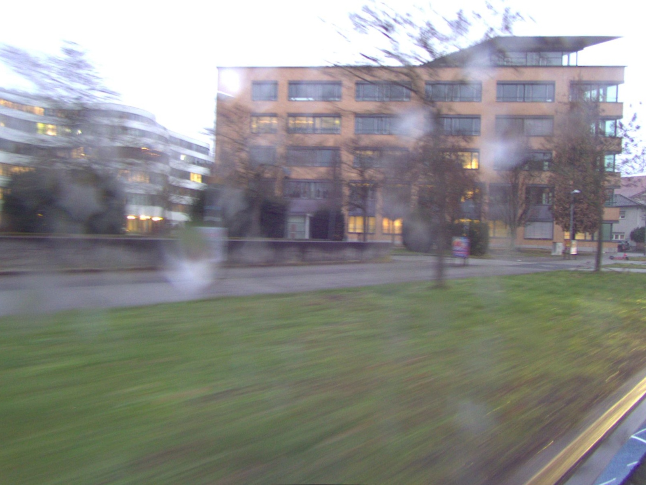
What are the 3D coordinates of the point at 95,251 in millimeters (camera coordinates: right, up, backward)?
(-5925, -223, -10427)

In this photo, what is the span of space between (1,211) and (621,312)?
1717 cm

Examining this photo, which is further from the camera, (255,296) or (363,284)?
(363,284)

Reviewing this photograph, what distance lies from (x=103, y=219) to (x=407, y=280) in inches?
512

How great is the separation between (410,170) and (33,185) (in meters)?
18.3

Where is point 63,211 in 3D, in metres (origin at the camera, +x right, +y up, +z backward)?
(-9.39, 1.09, -14.48)

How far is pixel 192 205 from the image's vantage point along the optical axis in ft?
61.0

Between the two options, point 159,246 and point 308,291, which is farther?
point 159,246

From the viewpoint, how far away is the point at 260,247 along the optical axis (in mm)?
13637

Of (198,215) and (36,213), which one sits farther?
(198,215)

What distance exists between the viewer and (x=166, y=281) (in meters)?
8.91

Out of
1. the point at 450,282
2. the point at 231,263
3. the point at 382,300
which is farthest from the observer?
the point at 231,263

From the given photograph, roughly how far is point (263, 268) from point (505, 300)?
6.89 meters

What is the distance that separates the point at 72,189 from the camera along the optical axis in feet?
55.3

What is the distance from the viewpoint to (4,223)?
44.0 feet

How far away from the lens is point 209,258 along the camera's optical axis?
33.1 feet

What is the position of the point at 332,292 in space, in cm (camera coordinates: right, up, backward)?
(19, -100, -834)

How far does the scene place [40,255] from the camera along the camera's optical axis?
382 inches

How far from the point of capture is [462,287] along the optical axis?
978 centimetres

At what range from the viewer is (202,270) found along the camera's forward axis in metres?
11.3

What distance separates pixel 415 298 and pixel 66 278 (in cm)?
750

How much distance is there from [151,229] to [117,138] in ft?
12.9

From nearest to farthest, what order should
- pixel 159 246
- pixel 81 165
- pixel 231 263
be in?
pixel 159 246, pixel 231 263, pixel 81 165
